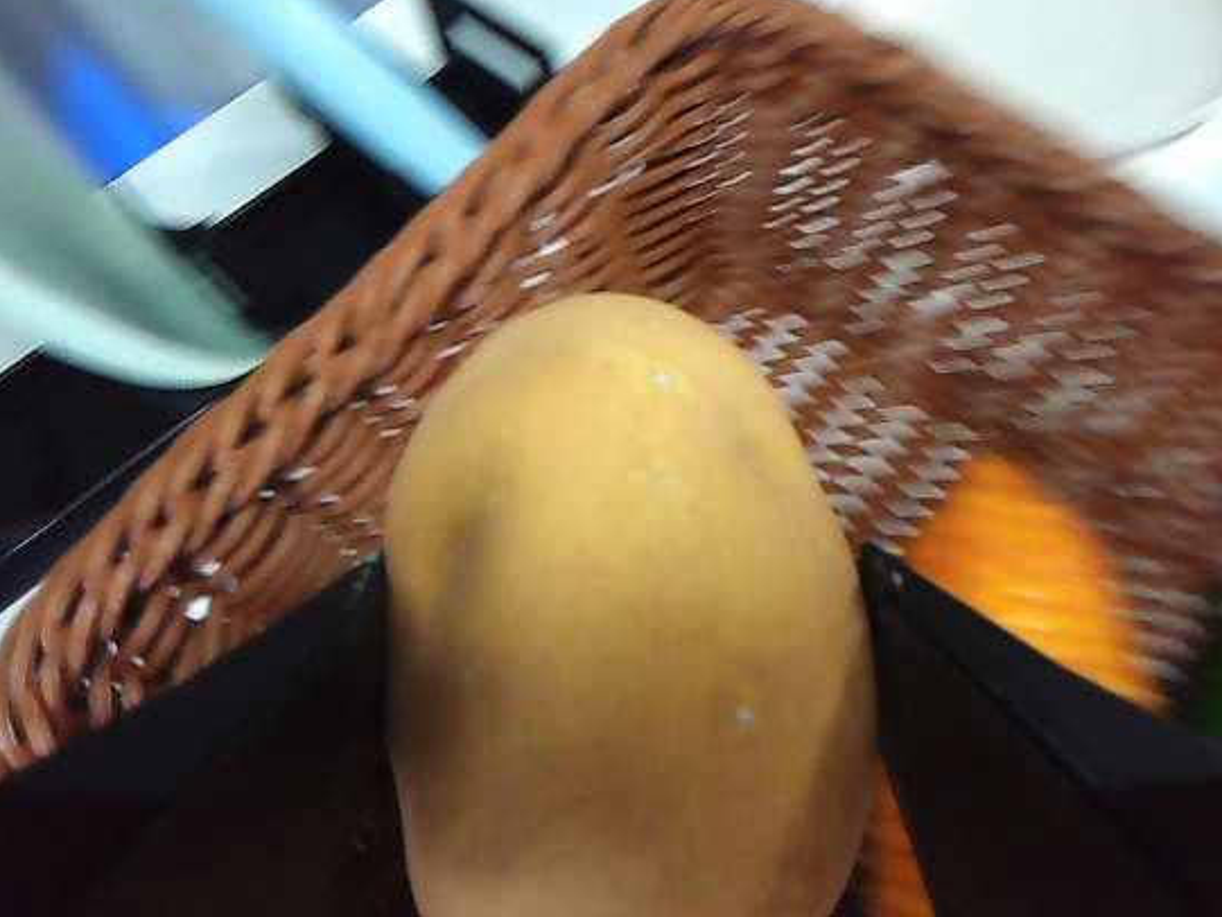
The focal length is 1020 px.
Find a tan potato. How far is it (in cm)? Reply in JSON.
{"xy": [620, 613], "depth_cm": 9.9}
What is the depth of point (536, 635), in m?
0.100
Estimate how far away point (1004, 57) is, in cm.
52.3
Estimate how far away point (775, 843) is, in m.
0.104
